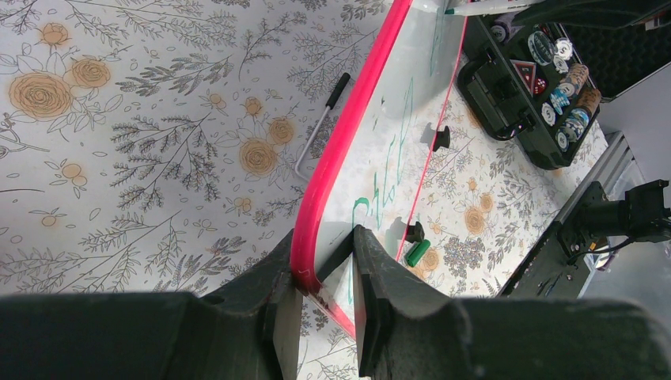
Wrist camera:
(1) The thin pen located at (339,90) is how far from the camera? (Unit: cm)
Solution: Its depth is about 40.9 centimeters.
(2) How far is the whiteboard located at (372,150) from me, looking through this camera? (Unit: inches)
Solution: About 5.4 inches.
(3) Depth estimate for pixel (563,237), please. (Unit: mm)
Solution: Estimated at 587 millimeters.
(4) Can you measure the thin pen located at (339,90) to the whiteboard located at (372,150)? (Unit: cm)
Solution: About 29.3 centimeters, straight-line.
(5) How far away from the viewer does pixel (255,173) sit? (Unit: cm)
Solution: Roughly 34.9 centimeters from the viewpoint.
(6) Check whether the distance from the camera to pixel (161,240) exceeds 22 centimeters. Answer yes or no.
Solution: Yes.
